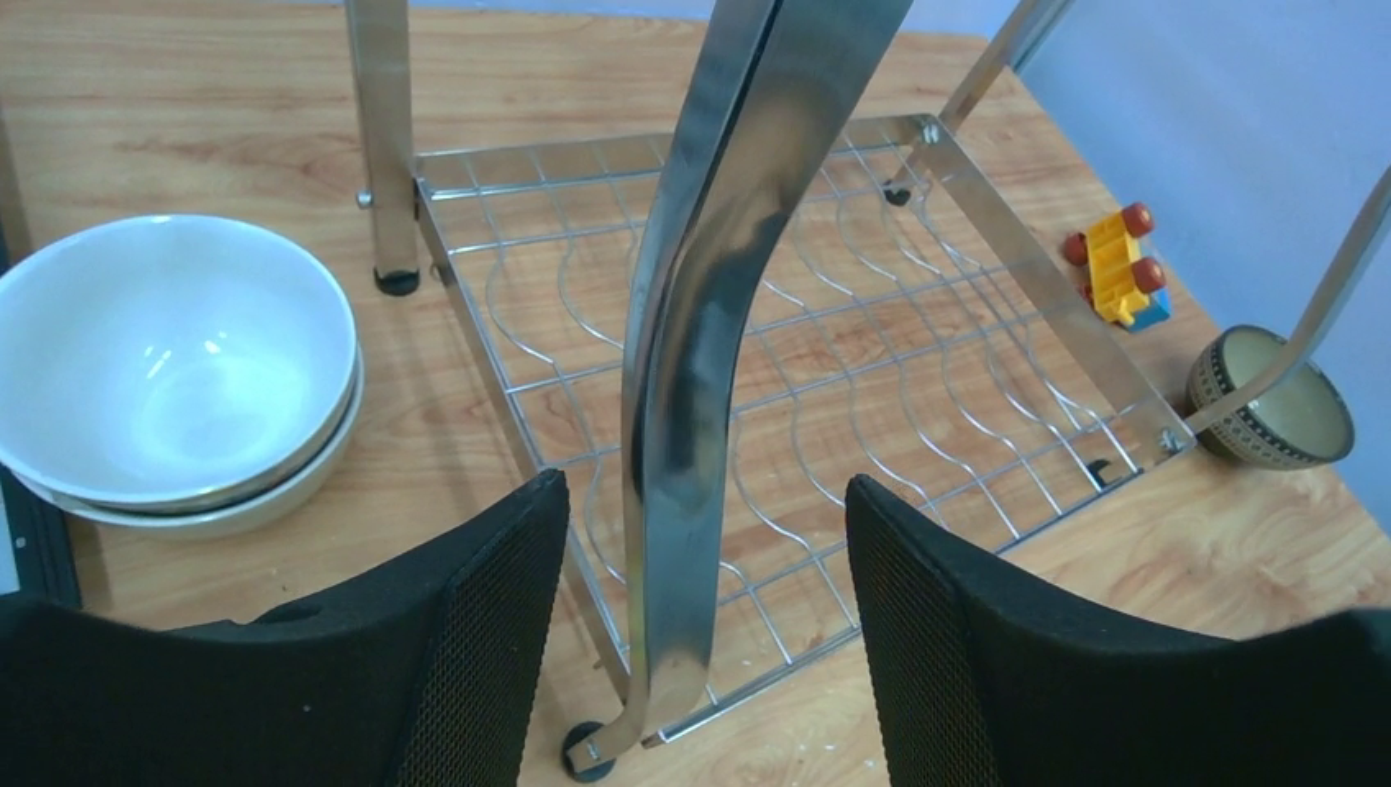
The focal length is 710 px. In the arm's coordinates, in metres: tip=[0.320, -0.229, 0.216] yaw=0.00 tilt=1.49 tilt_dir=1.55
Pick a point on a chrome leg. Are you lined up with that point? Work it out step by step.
Chrome leg: pixel (706, 410)
Going straight down, the gripper lands at: (704, 489)
Gap right in the picture ≈ -0.008 m
Gap up in the picture ≈ 0.001 m
Picture right, in the arm's axes = (cos(yaw), sin(yaw)) = (cos(0.00), sin(0.00)) = (1.000, 0.000)
Picture up, in the arm's axes = (-sin(yaw), cos(yaw)) = (0.000, 1.000)
Move = gap right × picture right + gap up × picture up = -0.008 × (1.000, 0.000) + 0.001 × (0.000, 1.000) = (-0.008, 0.001) m
Target = tip + move = (0.320, -0.229) + (-0.008, 0.001) = (0.312, -0.228) m
Length of the move = √((-0.008)² + 0.001²) = 0.008 m
Lined up (within 0.02 m)? 0.008 < 0.02, so yes
